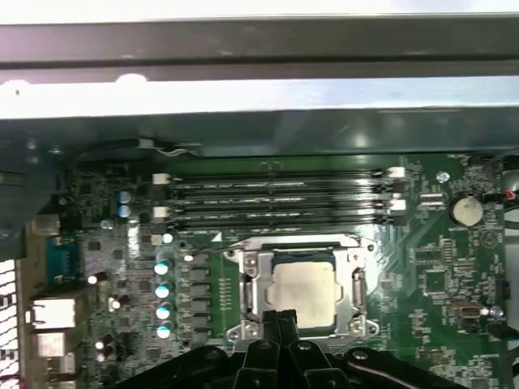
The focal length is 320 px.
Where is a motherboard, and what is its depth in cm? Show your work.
Pixel: (172, 253)
Endpoints: (47, 270), (504, 271)
Span in pixels = √((504 - 47)² + (271 - 270)²) = 457 px
Actual span ≈ 30.7 cm
Distance from the camera = focal length × actual span / span in pixels = 320 × 30.7 / 457 = 21.5 cm
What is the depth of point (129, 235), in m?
0.215
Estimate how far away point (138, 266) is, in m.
0.216
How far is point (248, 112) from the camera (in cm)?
6.9
